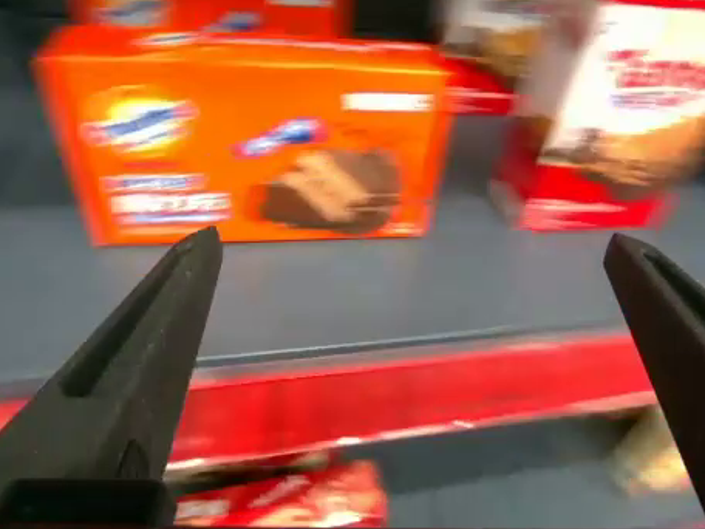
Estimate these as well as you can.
<question>What is the Euclidean distance between the orange chocolate box at pixel 252,138 and pixel 19,42 (centimeters)? Answer in a sentence.</question>
<answer>That's roughly 27.6cm.</answer>
<question>At what distance from the camera does pixel 152,362 appear (centimeters)? Tell me briefly.</question>
<answer>Depth: 8.6cm.</answer>
<question>hey which is further back, the orange chocolate box at pixel 252,138 or pixel 602,175
Tell me briefly.</question>
<answer>Farther: pixel 602,175</answer>
<question>From the camera, how far is the red-and-white wafer box at pixel 637,115 (centimeters)? Answer in a sentence.</question>
<answer>I'd say 27.3cm.</answer>
<question>Where along the depth axis is pixel 155,175, counting from the camera (centimeters)? Tell me briefly.</question>
<answer>26.8cm or so.</answer>
